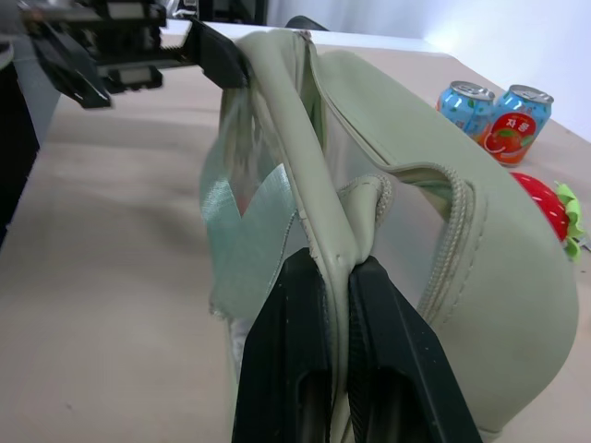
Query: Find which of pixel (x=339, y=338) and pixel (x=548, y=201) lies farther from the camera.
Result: The more distant is pixel (x=548, y=201).
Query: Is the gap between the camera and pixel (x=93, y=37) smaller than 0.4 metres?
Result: yes
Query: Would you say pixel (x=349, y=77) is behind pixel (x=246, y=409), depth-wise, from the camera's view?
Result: yes
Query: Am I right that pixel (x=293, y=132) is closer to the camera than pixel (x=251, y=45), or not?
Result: yes
